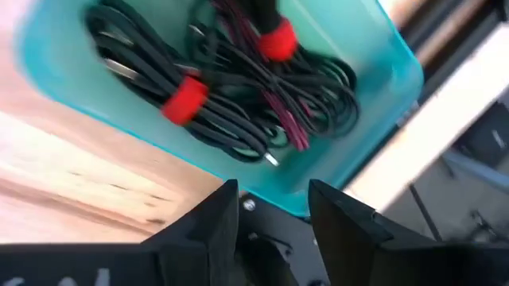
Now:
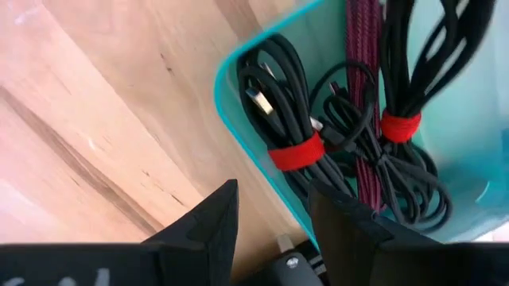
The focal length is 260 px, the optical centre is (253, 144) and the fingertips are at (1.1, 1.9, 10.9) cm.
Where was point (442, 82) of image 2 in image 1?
out of view
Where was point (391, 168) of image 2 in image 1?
[291, 87]
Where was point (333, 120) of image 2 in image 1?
[210, 62]
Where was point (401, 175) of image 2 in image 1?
[303, 90]
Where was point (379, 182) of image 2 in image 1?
[287, 108]
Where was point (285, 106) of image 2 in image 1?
[144, 64]
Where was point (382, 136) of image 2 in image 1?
[267, 57]
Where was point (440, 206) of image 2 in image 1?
[350, 107]
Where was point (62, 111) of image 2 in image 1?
out of view
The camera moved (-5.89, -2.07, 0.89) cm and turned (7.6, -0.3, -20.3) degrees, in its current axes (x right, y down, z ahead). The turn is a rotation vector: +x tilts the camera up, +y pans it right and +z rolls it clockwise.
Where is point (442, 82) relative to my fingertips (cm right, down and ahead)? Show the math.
In image 1: out of view, so can't triangulate
Estimated depth ≈ 12.7 cm
Right of the camera ≈ 9.4 cm
Down from the camera ≈ -3.1 cm
Offset = (right, down, depth) − fingertips = (9.4, -3.1, 12.7) − (1.1, 1.9, 10.9) = (8.3, -5.0, 1.8) cm
Would closing now pinch that exact spot? no
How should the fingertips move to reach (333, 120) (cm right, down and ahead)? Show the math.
In image 1: (210, 62)
Lens distortion: small
Corrected for the turn = (210, 62) rotated by (-7.6, 0.3, 20.3) degrees = (237, 89)
Parallax in x = 237 − 333 = -96 px
Pixels from centre = 237 − 253 = -16 px
Depth = (focal length × move right − pixels from centre × move ahead) ÷ parallax = (260 × (-5.89) − (-16) × 0.89) ÷ (-96) = (-1531.4 − (-14.24)) ÷ (-96) = -1517.16 ÷ (-96) = 15.8 cm
Right of the camera = (x − centre x) × depth ÷ focal length = (333 − 253) × 15.8 ÷ 260 = 4.9 cm
Down from the camera = (y − centre y) × depth ÷ focal length = (120 − 144) × 15.8 ÷ 260 = -1.5 cm
Offset = (right, down, depth) − fingertips = (4.9, -1.5, 15.8) − (1.1, 1.9, 10.9) = (3.8, -3.4, 4.9) cm
Would closing now pinch that exact spot? no
